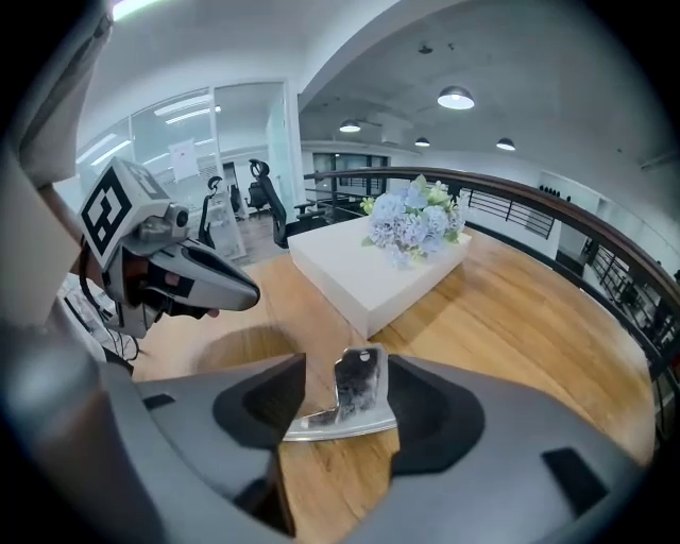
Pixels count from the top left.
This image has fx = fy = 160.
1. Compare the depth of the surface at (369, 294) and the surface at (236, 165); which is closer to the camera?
The surface at (369, 294)
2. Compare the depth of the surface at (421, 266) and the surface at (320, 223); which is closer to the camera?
The surface at (421, 266)
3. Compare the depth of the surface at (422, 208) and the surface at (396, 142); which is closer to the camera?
The surface at (422, 208)
